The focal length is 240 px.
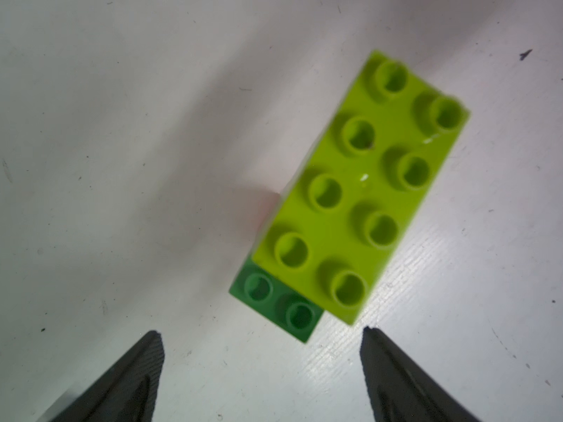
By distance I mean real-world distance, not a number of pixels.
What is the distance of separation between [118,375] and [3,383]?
18.8 centimetres

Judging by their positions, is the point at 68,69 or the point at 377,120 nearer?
the point at 377,120

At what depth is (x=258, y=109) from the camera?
0.583ft

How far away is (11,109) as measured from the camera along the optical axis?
0.530 feet

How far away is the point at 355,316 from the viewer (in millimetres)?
62

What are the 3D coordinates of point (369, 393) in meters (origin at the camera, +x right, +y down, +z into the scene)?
(0.034, 0.067, 0.096)

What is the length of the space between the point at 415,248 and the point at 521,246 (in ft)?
0.270

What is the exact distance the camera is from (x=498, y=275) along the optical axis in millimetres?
192

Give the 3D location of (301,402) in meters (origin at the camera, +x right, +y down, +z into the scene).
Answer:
(0.013, 0.131, 0.176)

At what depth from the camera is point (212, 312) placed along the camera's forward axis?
0.563 feet

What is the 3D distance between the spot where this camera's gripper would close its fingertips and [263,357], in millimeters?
94

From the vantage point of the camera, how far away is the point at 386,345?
0.278 ft

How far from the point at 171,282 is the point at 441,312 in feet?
0.662

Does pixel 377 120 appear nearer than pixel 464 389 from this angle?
Yes

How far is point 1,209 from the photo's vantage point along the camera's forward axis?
6.29 inches

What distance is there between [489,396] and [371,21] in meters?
0.280

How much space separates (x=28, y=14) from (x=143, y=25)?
0.087 m

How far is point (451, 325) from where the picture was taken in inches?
7.38

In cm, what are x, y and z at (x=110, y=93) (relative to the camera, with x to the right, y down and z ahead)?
(-12.9, -8.3, 16.8)

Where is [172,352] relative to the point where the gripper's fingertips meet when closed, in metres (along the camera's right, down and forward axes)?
(-0.073, 0.047, 0.073)

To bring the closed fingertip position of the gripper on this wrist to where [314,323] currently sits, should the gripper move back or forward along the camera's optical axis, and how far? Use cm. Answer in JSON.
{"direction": "back", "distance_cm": 1.7}

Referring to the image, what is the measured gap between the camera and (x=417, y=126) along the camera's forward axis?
0.216 ft

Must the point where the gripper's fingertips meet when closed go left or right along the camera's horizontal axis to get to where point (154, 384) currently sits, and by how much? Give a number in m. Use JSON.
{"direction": "left", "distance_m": 0.041}

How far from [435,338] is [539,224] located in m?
0.114
